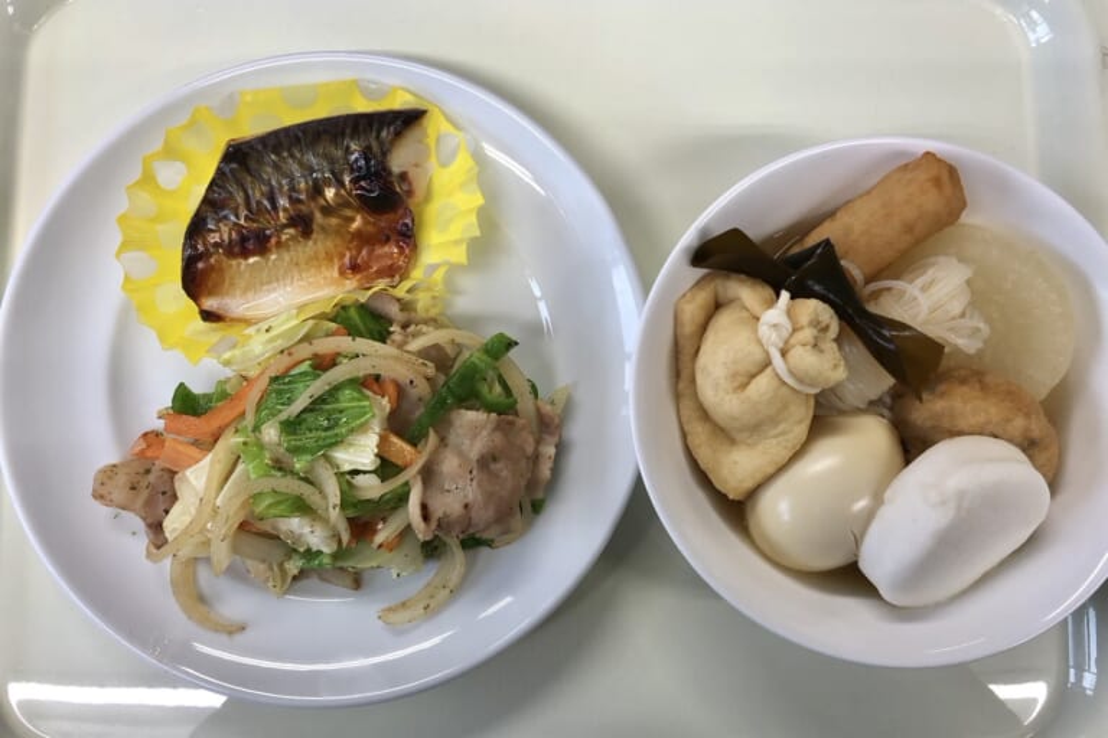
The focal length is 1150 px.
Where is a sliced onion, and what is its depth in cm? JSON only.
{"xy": [207, 499], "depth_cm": 39.1}
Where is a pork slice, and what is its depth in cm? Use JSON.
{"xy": [475, 473], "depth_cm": 38.1}
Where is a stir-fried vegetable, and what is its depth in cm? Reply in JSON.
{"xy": [328, 457], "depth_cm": 39.0}
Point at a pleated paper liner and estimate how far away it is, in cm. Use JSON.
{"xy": [194, 175], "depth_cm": 42.1}
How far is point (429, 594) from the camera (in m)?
0.39
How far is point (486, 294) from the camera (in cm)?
41.6
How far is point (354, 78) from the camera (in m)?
0.41
